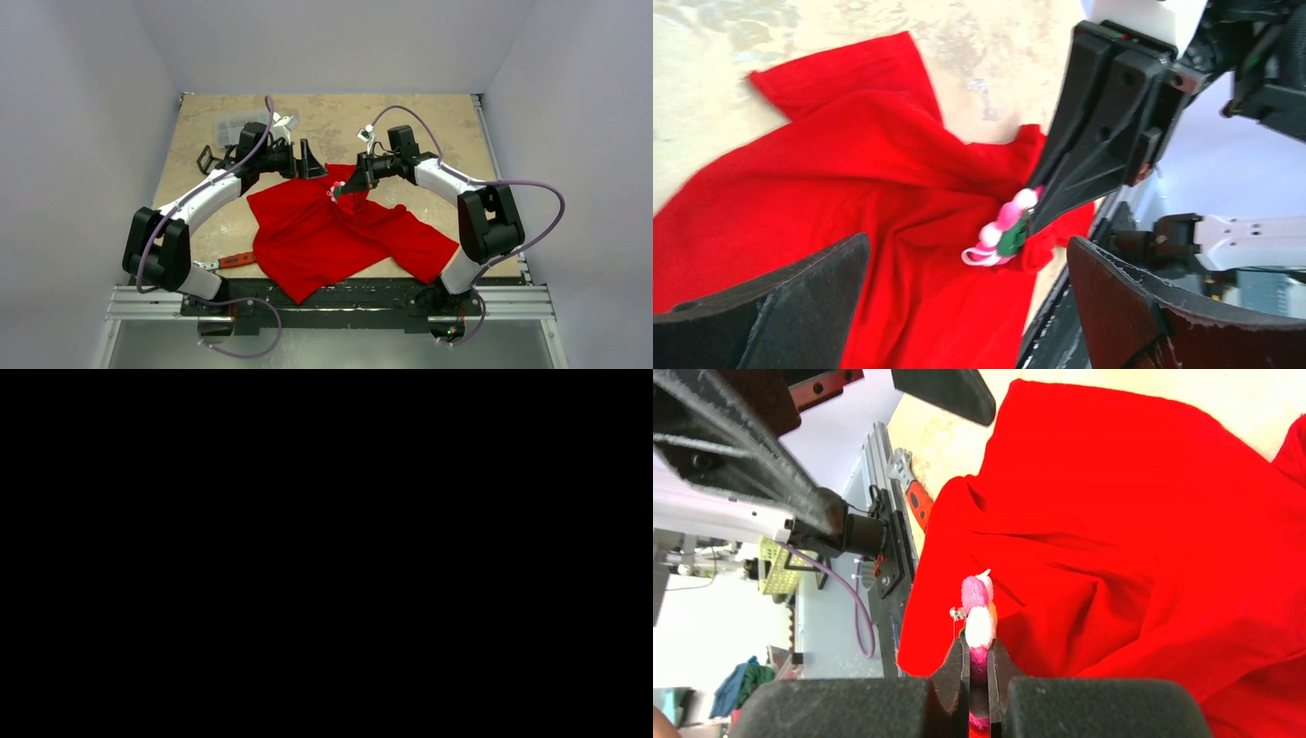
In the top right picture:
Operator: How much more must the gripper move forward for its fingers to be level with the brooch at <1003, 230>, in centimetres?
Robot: 4 centimetres.
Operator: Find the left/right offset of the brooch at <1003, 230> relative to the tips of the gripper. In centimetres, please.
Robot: 2 centimetres right to line up with the brooch at <1003, 230>.
